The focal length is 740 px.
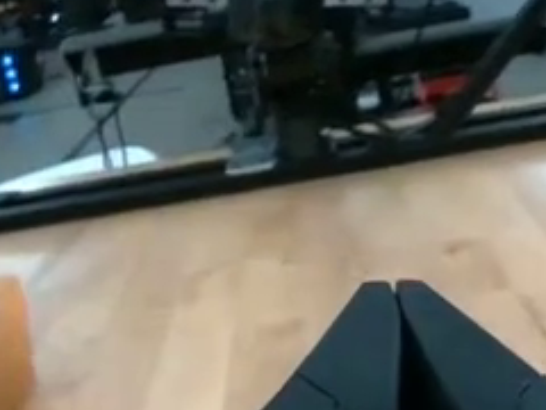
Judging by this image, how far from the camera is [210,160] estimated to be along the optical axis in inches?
32.11

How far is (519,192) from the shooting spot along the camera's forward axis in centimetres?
61.7

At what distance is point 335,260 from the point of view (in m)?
0.567

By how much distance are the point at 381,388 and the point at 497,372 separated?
1.2 cm

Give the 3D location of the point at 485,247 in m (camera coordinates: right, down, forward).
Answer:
(0.159, 0.031, 0.537)

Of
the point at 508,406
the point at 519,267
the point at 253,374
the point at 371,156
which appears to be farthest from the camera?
the point at 371,156

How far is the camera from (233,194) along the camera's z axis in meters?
0.761

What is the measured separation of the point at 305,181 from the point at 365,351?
0.680m

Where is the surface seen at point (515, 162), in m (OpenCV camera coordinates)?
(0.234, -0.041, 0.692)

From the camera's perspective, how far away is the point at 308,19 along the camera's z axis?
0.553 m

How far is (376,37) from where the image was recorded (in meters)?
1.083

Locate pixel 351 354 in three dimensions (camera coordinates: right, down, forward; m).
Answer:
(0.008, 0.016, 0.078)

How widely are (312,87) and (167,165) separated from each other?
20.7 cm

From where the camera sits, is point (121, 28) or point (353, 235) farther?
point (121, 28)

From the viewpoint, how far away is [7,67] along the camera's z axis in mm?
5496

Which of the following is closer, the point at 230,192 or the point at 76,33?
the point at 230,192

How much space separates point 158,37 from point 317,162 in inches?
17.82

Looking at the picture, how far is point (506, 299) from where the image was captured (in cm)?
46.2

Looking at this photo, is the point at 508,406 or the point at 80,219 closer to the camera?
the point at 508,406

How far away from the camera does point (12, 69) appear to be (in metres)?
5.515

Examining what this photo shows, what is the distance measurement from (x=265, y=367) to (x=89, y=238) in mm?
327

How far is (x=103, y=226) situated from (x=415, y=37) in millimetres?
558

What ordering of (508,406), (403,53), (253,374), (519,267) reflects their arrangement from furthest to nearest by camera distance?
(403,53), (519,267), (253,374), (508,406)
